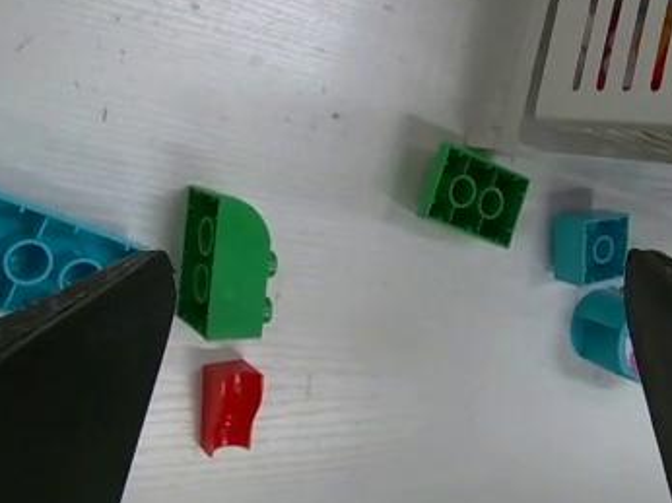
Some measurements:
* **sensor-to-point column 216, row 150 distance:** 0.274 meters
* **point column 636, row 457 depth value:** 0.421 meters
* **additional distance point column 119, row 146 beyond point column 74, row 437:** 0.140 meters
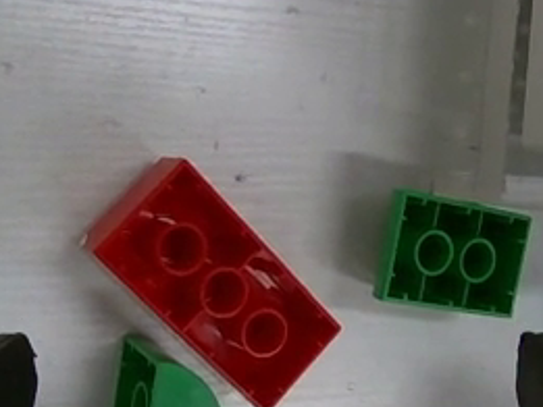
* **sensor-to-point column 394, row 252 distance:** 0.224 meters
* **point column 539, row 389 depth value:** 0.133 meters
